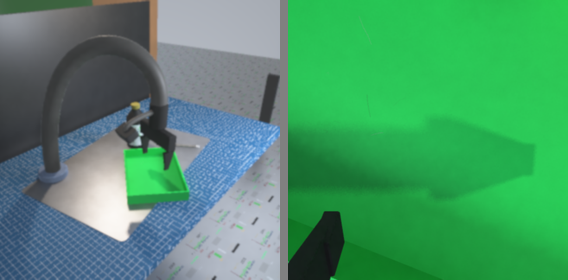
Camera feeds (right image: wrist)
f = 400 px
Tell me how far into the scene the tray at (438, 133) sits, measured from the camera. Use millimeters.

185 mm

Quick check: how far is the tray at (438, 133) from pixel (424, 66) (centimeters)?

3.2 cm

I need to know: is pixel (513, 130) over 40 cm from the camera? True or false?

false

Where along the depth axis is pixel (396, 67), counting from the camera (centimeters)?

17.2 cm

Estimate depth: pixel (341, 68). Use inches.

6.8 in

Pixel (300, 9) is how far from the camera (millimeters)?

163 mm

